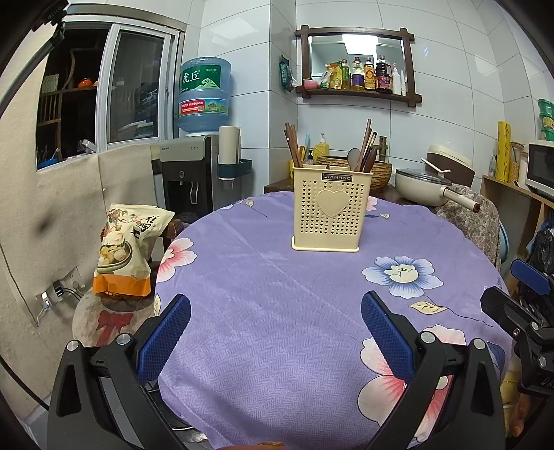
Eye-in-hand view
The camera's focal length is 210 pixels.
depth from camera for pixel x=231, y=380
Answer: Close to 6 inches.
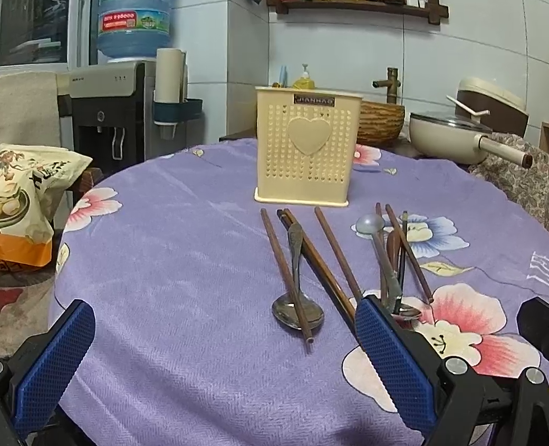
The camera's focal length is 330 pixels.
depth from camera for pixel x=279, y=20
Answer: Close to 48 inches.
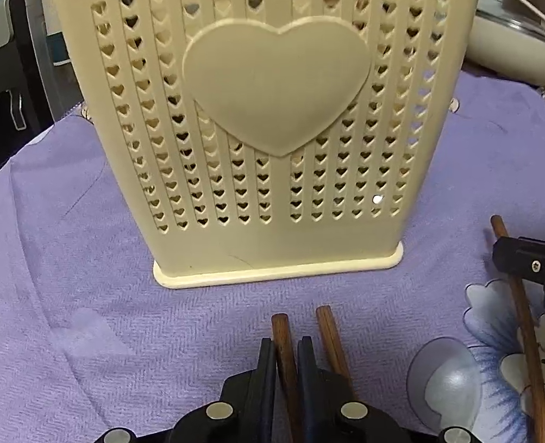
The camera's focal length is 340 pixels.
depth from camera for pixel x=169, y=317
Answer: Close to 6 inches.
